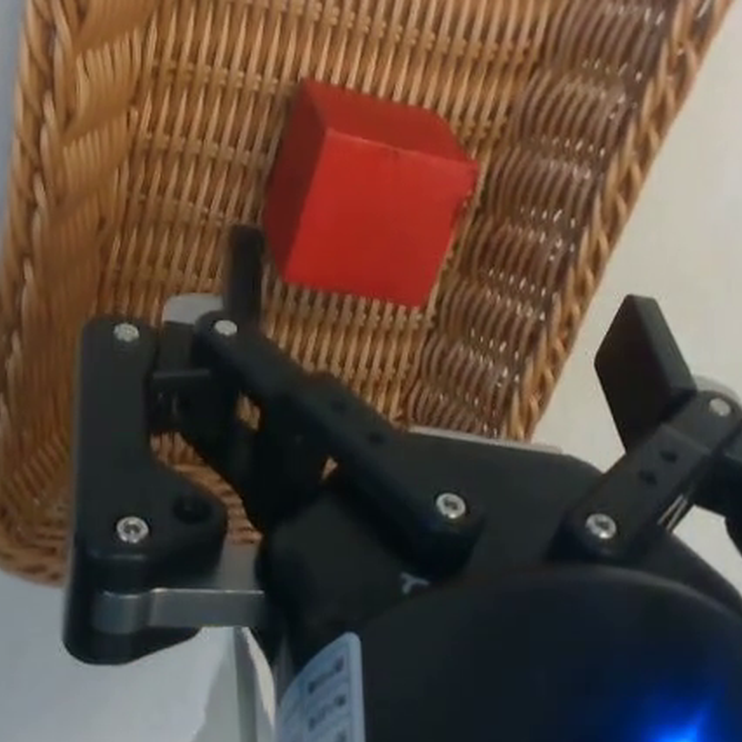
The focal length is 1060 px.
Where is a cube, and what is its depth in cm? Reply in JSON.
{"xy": [370, 190], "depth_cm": 31.9}
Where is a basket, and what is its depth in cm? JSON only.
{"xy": [37, 312], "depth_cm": 33.3}
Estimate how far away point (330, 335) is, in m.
0.40
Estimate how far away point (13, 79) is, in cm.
34.8
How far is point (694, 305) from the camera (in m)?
0.43
